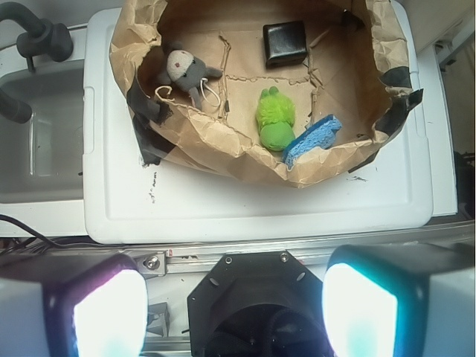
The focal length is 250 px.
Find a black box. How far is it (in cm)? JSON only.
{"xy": [286, 44], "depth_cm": 26.9}
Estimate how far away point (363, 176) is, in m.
0.28
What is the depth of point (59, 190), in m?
0.30
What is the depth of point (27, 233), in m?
0.29
